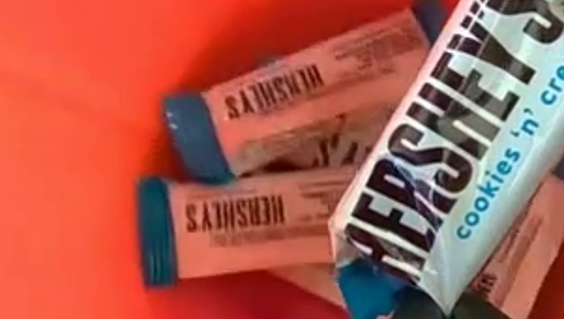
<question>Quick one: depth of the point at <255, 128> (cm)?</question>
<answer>18.1cm</answer>
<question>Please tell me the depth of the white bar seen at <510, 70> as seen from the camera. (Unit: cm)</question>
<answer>9.1cm</answer>
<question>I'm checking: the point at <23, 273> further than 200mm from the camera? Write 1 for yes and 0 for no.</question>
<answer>0</answer>
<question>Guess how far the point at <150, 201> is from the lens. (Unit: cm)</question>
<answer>19.4cm</answer>
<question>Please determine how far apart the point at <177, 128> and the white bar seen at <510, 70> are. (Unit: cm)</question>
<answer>11.8cm</answer>
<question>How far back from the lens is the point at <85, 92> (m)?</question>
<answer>0.156m</answer>
